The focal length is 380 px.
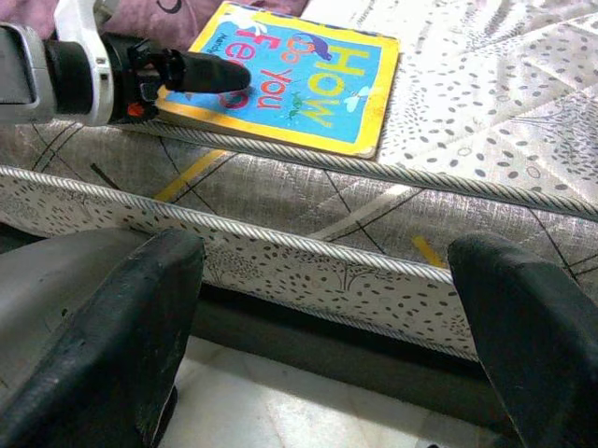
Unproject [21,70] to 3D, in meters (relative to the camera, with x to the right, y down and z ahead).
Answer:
(-0.162, -0.089, 0.227)

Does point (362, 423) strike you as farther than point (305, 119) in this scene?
Yes

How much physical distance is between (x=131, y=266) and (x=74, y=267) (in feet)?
0.956

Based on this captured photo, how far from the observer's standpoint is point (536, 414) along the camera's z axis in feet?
0.222

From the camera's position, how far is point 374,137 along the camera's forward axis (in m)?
0.307

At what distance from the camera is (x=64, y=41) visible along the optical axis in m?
0.245

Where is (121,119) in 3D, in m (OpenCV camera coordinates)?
(-0.127, -0.073, 0.278)

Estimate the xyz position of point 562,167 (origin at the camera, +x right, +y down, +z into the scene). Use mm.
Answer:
(197, -39, 282)

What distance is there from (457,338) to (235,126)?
0.930 feet

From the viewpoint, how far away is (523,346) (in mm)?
70

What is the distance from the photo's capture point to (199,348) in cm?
64.2

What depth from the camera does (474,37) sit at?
40.3 cm

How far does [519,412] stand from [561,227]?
0.231m

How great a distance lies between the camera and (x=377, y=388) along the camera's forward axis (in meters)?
0.561

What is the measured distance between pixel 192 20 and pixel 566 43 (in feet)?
1.229

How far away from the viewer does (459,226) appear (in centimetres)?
27.5

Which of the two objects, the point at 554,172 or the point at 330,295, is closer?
the point at 554,172

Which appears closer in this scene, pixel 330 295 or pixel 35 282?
pixel 35 282

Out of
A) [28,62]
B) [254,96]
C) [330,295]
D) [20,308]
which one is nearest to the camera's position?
[28,62]

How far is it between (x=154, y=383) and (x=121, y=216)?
0.361m

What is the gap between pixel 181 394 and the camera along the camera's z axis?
599mm

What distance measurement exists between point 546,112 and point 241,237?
0.282 metres

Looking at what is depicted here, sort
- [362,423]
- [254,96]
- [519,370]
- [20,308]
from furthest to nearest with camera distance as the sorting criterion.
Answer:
[362,423] → [254,96] → [20,308] → [519,370]
